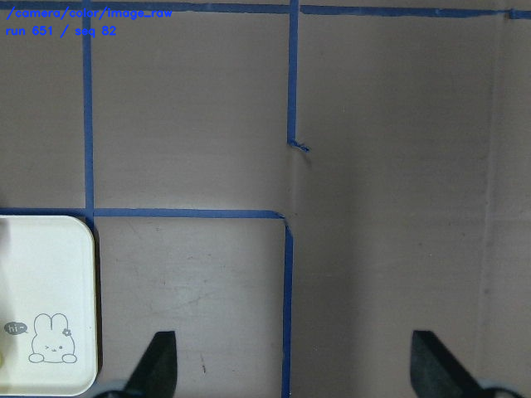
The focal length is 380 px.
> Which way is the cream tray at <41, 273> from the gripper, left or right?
left
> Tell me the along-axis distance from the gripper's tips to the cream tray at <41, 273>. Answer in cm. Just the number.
29.9
